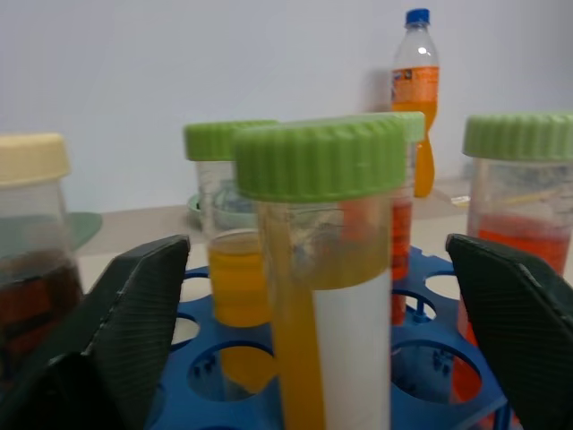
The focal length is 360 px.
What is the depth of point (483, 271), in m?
0.082
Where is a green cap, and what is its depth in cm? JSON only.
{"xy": [331, 159], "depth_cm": 5.9}
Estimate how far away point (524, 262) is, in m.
0.072
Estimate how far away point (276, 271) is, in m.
0.069
